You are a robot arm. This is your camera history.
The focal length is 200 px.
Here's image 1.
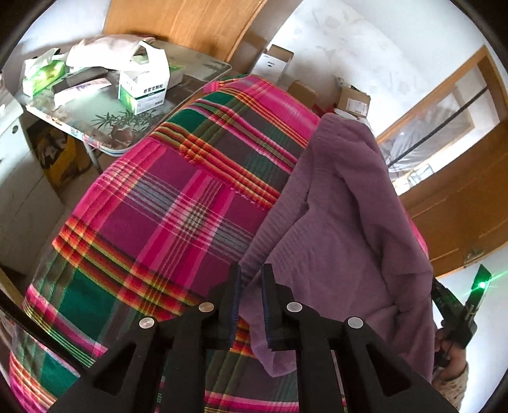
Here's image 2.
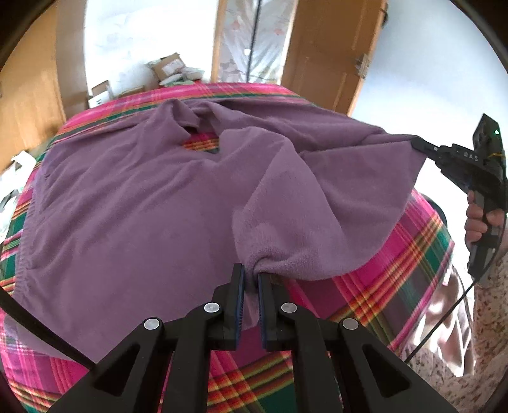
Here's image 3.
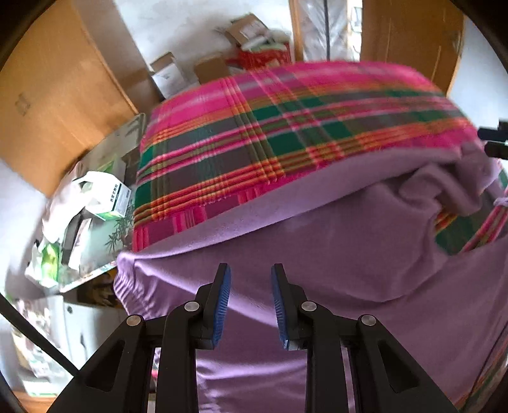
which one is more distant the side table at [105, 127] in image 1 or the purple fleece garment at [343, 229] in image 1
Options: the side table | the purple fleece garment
the side table
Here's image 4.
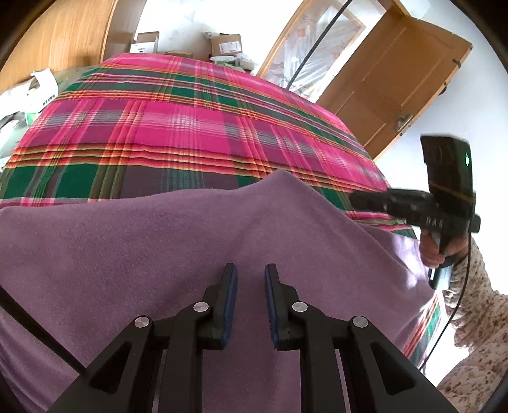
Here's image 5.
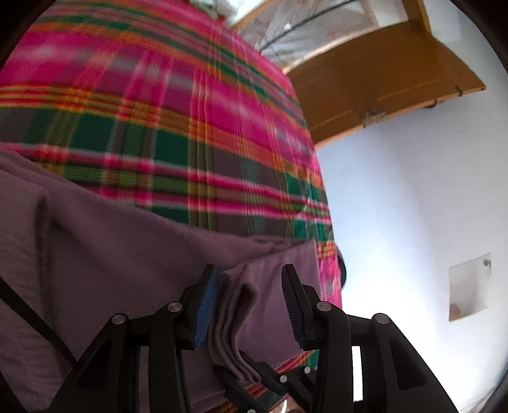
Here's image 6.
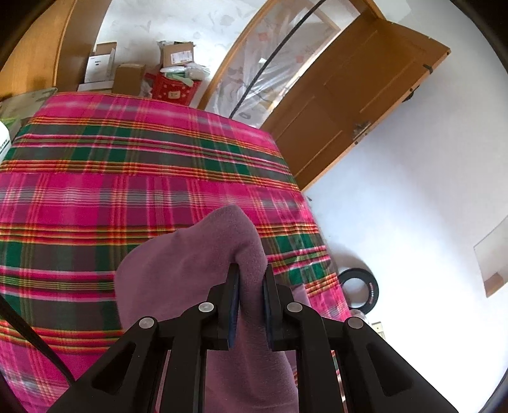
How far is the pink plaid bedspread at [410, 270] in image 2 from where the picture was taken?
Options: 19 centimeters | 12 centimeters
19 centimeters
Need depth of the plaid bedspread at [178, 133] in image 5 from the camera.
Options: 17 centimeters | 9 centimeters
17 centimeters
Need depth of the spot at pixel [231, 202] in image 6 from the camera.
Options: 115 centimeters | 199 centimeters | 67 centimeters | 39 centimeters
39 centimeters
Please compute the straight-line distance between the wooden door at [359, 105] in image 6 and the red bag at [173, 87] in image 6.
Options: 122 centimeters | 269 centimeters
122 centimeters
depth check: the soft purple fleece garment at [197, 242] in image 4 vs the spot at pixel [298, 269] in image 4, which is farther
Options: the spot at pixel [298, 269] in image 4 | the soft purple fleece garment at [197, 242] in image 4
the spot at pixel [298, 269] in image 4
